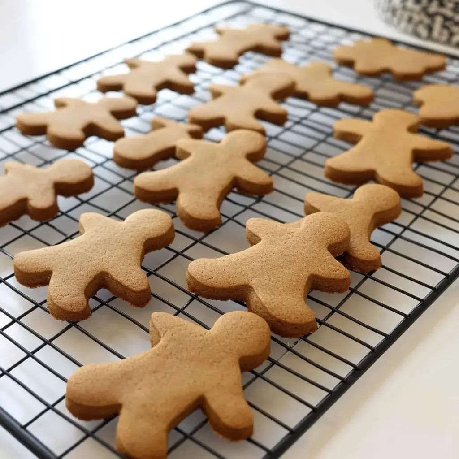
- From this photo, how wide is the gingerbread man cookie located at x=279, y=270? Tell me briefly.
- My estimate is 61 millimeters.
